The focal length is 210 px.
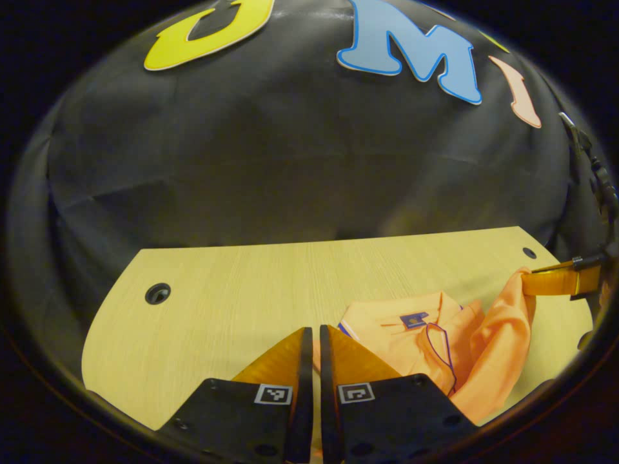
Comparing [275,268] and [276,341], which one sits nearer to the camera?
[276,341]

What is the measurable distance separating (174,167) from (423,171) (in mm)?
463

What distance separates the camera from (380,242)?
1.339 feet

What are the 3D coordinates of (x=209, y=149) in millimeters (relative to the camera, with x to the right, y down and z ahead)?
(-167, -158, 291)

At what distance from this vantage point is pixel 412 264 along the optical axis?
34.5 centimetres

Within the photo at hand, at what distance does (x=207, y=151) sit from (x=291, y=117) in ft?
0.501

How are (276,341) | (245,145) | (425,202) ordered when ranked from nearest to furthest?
(276,341) → (245,145) → (425,202)

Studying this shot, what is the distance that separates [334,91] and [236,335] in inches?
16.41

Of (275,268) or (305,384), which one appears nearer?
(305,384)

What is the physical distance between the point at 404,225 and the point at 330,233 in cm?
16.6

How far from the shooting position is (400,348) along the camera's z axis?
0.188 m

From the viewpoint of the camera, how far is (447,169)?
33.5 cm

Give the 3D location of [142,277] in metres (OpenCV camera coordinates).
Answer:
(-0.339, 0.101, 0.308)

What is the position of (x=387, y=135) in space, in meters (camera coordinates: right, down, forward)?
(0.126, -0.181, 0.286)

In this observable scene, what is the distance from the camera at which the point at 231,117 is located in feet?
0.876

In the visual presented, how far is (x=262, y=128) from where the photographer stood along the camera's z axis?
0.283 meters

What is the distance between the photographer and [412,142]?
29.5 centimetres

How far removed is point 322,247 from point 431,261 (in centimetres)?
22.0

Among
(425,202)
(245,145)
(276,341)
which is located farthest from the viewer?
(425,202)

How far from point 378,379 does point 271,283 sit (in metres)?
0.263

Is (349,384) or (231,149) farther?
(231,149)

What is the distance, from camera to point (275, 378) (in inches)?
2.89

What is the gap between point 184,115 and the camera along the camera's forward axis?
249 mm
